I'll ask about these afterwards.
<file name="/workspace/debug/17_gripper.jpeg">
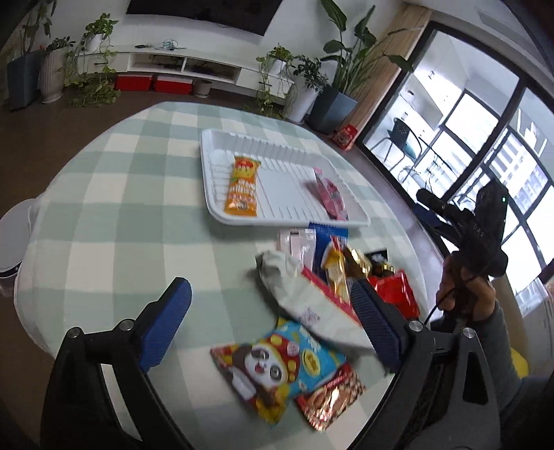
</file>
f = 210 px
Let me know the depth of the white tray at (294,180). 390 millimeters
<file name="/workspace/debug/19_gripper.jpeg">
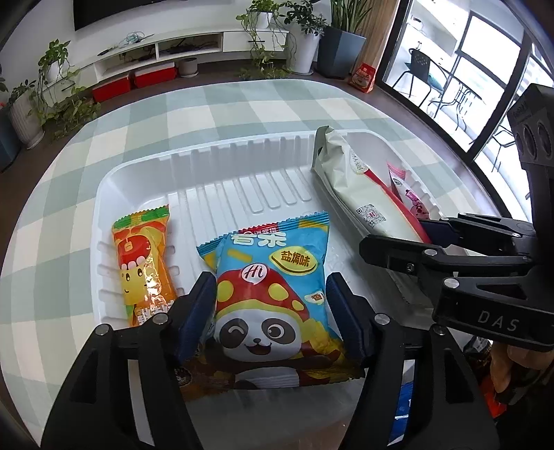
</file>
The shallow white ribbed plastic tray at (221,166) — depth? 167 millimeters
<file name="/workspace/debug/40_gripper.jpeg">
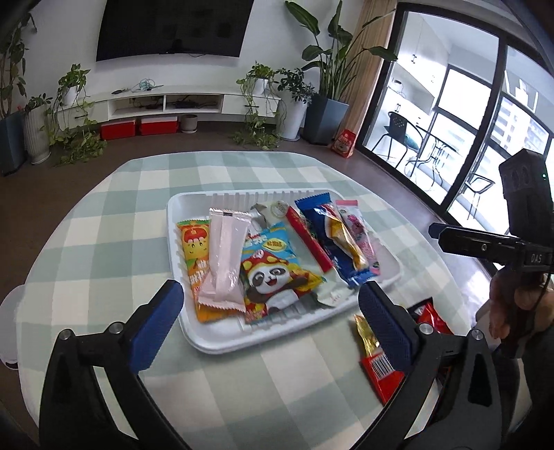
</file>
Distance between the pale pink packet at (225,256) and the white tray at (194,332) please 79 millimeters
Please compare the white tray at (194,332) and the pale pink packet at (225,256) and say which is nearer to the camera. The white tray
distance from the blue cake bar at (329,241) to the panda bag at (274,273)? 91 millimeters
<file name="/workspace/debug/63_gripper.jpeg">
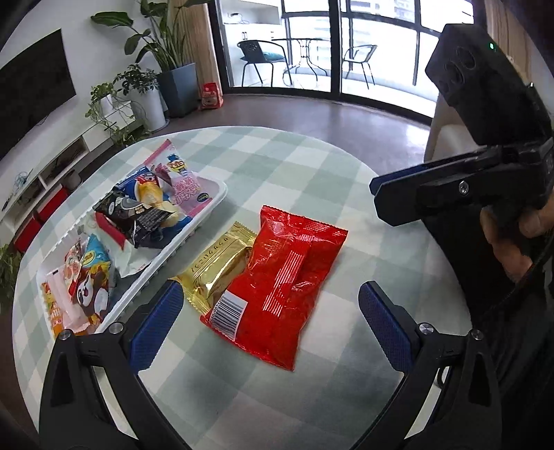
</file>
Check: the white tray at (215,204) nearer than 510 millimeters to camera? Yep
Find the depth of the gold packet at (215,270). 174 millimeters
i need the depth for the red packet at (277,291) 147 millimeters
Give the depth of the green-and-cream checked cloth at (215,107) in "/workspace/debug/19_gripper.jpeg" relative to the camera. 239 millimeters
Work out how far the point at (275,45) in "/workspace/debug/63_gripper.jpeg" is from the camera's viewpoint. 1921 millimeters
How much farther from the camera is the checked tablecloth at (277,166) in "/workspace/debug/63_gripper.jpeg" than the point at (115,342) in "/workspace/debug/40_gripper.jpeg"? 250 millimeters
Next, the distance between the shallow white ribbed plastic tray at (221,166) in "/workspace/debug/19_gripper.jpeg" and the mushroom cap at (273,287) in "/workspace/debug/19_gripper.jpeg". 110 millimeters
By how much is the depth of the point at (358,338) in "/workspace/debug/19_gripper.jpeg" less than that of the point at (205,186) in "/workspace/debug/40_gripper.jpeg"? 277 millimeters
